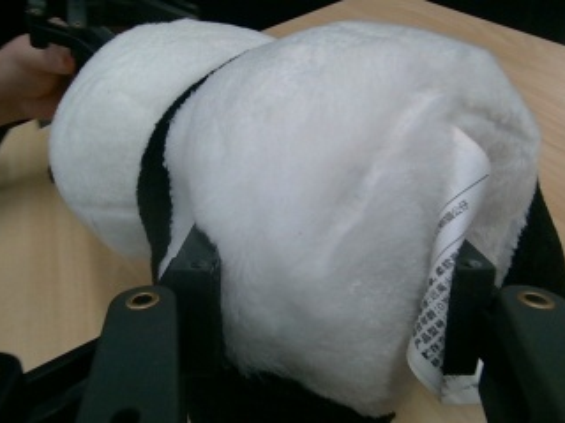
the paper label at (449,265) observed depth - 7 cm
the point at (60,397) distance from viewpoint - 6 cm
distance camera to the point at (251,332) - 8 cm
the point at (274,30) camera range - 55 cm
farther object (the point at (355,129) | the point at (37,296)) - the point at (37,296)
camera depth of the point at (331,110) - 9 cm
